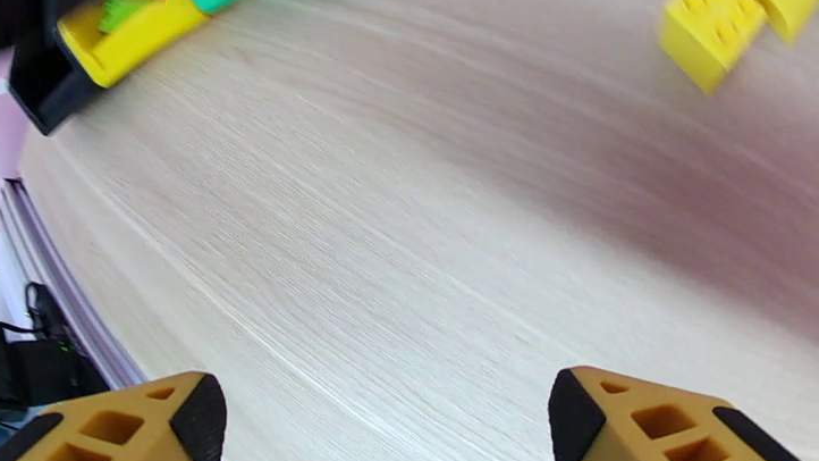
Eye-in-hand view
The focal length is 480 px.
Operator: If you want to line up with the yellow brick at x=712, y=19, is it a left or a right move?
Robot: Right!
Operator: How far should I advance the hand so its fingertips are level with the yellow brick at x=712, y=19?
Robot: Approx. 0.080 meters.
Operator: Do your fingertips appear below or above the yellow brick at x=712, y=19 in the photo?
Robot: Below.
